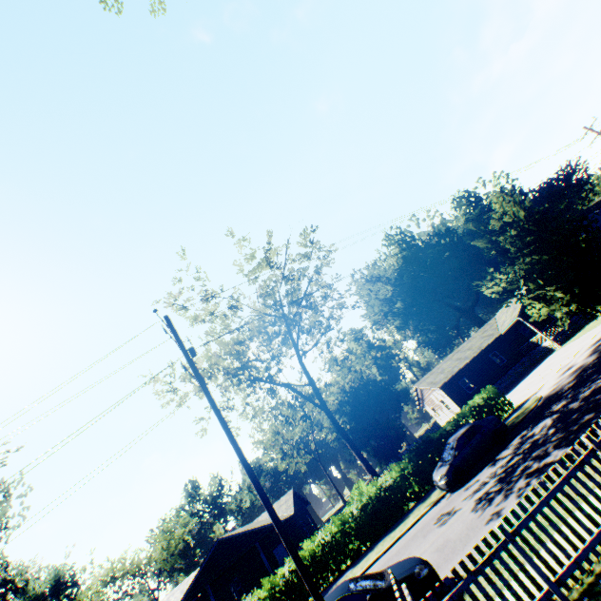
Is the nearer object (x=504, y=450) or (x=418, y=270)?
(x=504, y=450)

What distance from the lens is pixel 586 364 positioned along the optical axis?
16.9 meters

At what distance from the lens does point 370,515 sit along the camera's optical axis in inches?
781

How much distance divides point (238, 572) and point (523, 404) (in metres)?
29.9

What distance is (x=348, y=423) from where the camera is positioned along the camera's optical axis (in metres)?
55.7

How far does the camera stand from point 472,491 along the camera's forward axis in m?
13.2

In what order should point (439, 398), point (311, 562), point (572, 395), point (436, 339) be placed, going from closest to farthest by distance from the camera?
point (572, 395)
point (311, 562)
point (439, 398)
point (436, 339)

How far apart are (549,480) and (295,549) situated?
20.1ft

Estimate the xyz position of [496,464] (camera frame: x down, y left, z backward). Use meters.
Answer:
(7.44, -8.87, -13.78)

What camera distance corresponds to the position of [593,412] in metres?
10.7

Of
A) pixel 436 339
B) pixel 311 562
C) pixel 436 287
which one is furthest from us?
pixel 436 339

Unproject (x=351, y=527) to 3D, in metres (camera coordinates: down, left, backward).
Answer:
(14.21, -3.16, -18.98)

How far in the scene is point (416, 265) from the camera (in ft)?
209

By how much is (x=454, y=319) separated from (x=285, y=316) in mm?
58990

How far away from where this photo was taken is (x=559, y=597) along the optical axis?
5.00 m

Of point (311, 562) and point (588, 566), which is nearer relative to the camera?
point (588, 566)

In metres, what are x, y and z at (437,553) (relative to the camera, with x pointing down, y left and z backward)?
(8.65, -4.67, -10.36)

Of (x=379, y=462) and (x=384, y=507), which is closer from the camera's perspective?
(x=384, y=507)

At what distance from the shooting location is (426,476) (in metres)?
19.3

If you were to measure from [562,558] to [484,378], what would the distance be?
3290 centimetres

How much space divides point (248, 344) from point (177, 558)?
84059 mm

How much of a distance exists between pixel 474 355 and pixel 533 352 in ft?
19.5

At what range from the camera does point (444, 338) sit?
6941 cm
